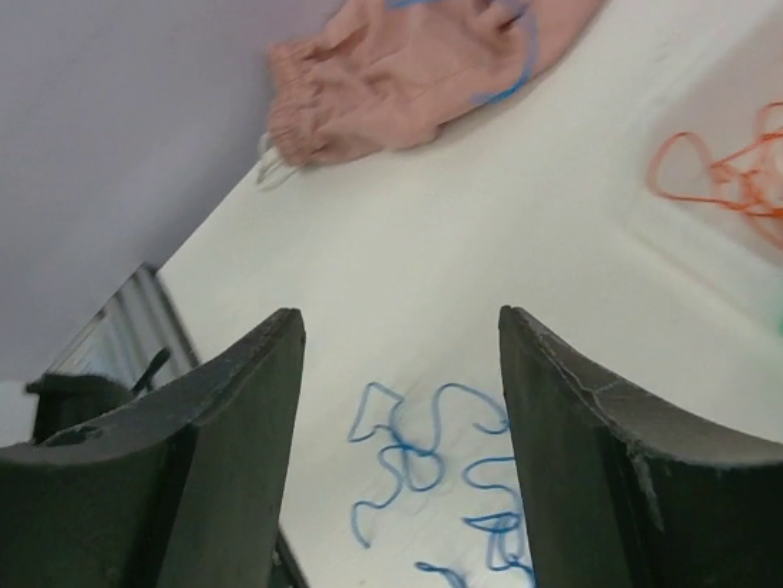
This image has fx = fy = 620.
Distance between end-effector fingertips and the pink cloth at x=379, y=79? 44.7 cm.
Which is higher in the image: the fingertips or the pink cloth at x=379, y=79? The pink cloth at x=379, y=79.
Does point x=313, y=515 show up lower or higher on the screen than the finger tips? Lower.
